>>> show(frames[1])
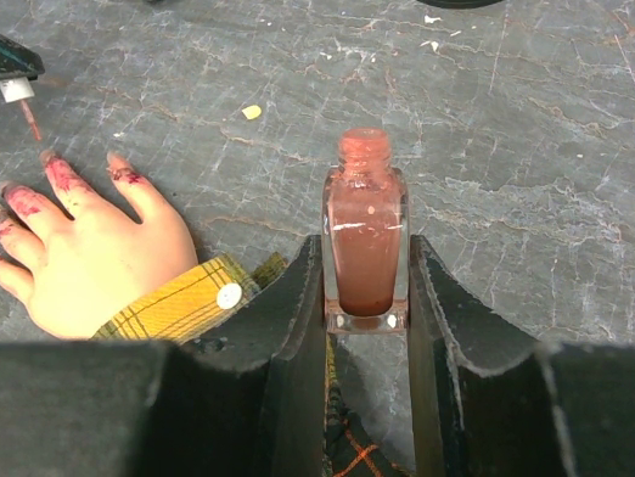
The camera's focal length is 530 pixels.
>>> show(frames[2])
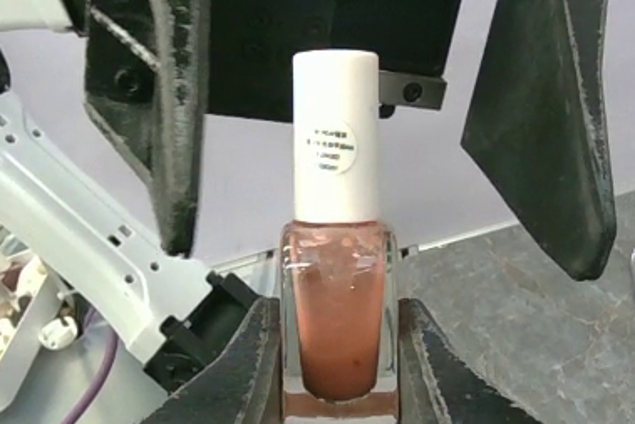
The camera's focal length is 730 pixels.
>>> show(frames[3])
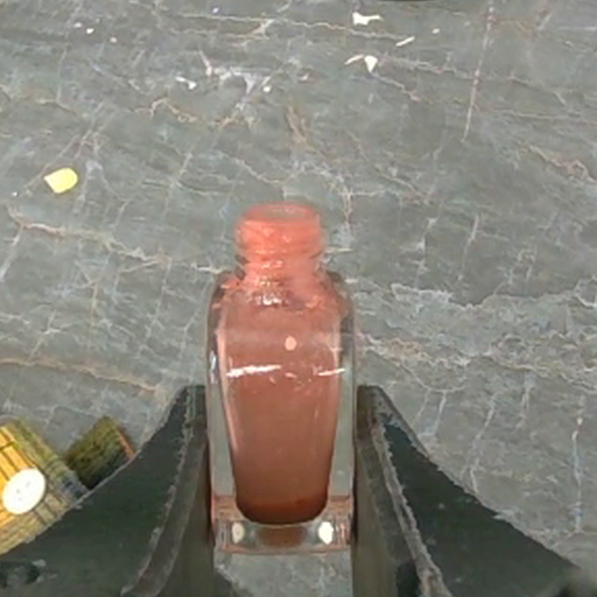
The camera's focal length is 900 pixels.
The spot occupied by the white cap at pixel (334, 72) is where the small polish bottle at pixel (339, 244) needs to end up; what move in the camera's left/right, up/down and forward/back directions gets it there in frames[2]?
Left by 0.0 in, up by 1.2 in and forward by 0.2 in

